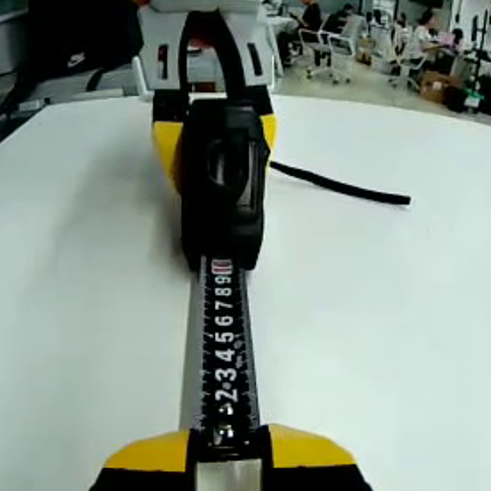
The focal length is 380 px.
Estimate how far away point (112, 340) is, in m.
0.17
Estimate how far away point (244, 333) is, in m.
0.16
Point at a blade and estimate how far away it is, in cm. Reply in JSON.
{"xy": [230, 401], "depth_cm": 13.1}
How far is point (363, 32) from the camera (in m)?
4.53
